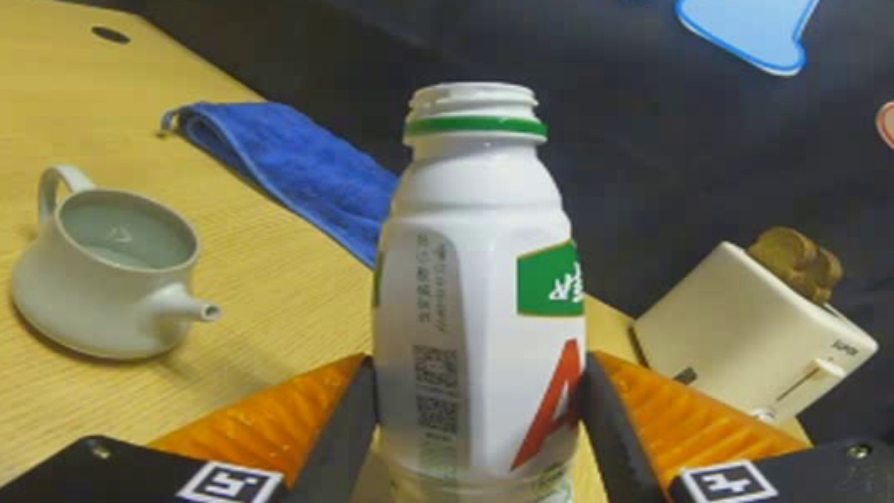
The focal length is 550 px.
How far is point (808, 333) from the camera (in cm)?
32.1
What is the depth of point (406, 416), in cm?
13.2
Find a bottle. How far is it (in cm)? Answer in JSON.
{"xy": [484, 355], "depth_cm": 12.3}
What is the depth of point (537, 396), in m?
0.126
